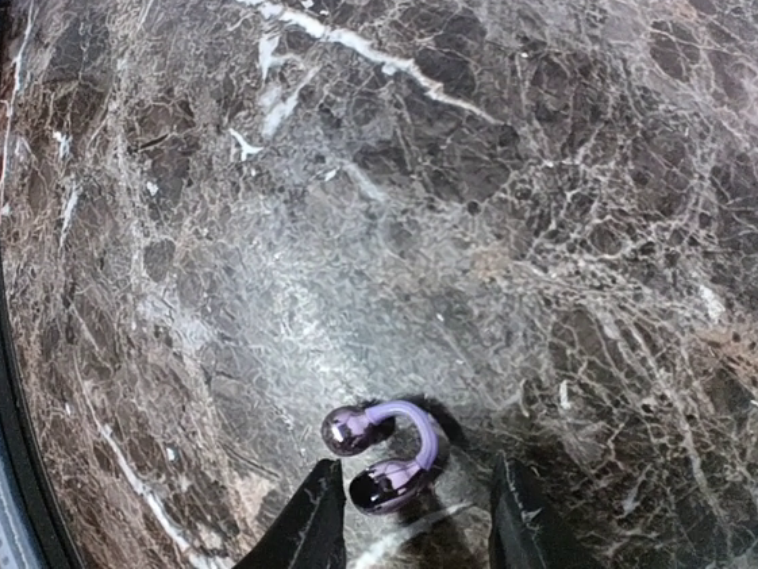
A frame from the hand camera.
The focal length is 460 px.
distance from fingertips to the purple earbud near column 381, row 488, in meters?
0.008
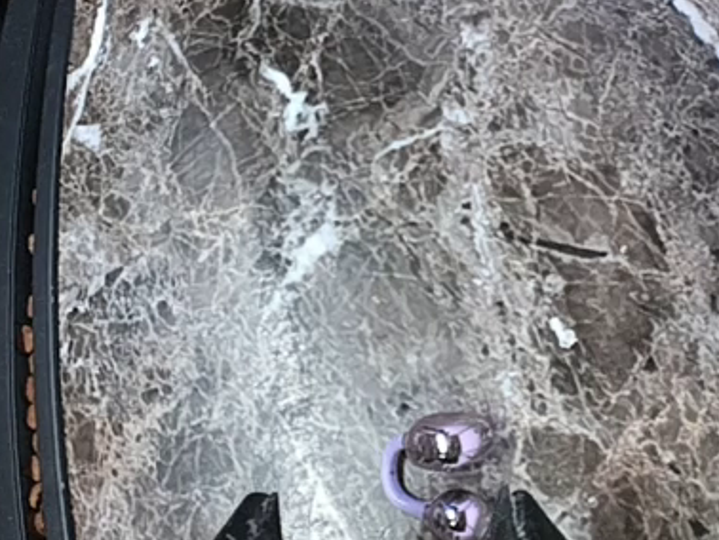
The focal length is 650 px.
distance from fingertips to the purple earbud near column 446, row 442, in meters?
0.043
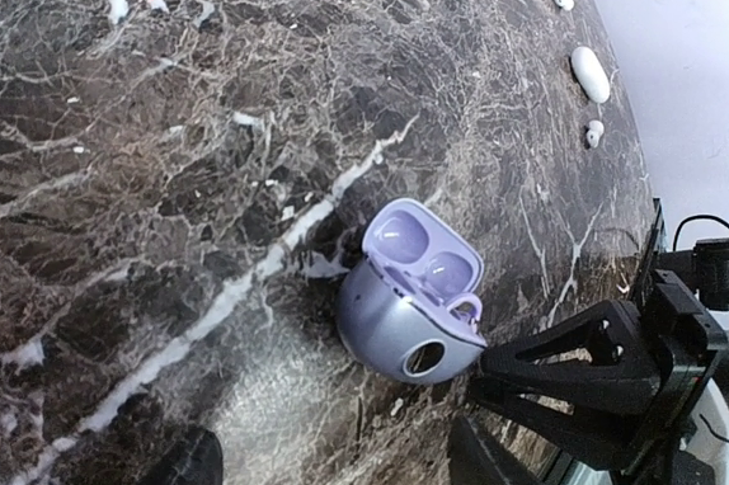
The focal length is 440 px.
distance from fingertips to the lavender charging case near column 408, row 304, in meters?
0.047
